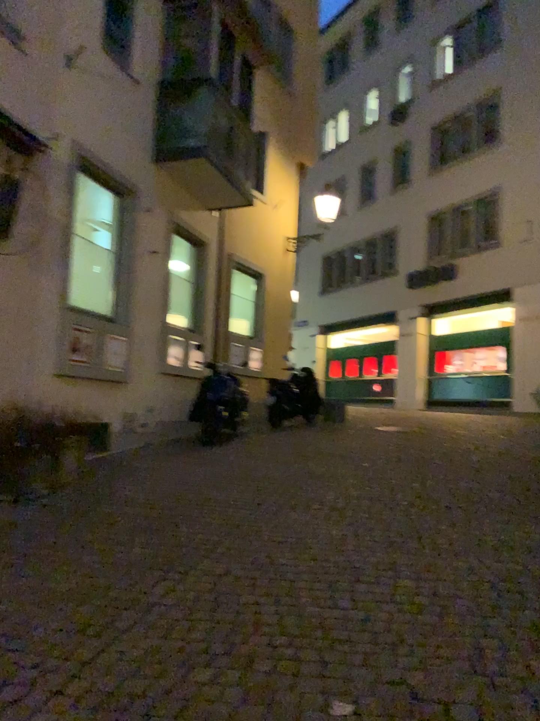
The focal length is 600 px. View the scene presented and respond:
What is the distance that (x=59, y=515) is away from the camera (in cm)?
445

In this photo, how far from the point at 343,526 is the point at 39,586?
211cm

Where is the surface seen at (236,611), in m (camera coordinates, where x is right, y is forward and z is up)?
(-0.16, 2.94, -1.27)

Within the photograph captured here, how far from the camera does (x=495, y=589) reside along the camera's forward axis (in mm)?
3156

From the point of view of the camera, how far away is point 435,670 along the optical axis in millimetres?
2354

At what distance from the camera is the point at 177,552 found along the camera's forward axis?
382 centimetres

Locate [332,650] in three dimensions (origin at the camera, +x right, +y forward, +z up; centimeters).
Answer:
(27, 252, -125)

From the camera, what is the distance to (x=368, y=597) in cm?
307

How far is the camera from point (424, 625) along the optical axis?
2.74 meters

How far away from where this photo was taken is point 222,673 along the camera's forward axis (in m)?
2.35

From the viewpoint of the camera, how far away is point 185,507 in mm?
4922

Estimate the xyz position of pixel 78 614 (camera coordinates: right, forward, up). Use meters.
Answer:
(-0.92, 2.89, -1.26)

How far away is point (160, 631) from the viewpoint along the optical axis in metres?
2.74

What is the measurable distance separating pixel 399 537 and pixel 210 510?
1.57 m
